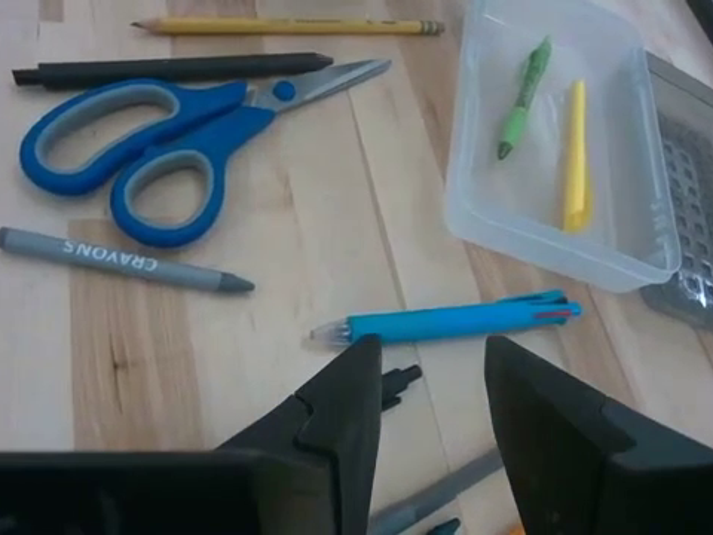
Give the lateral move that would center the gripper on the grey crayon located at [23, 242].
0.139 meters to the left
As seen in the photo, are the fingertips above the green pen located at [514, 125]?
no
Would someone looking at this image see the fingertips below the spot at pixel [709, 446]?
no
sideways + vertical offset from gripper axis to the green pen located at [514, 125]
0.065 meters to the right; 0.035 meters up
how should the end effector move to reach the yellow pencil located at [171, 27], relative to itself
0.117 meters to the left; 0.085 meters up; 0.165 meters forward
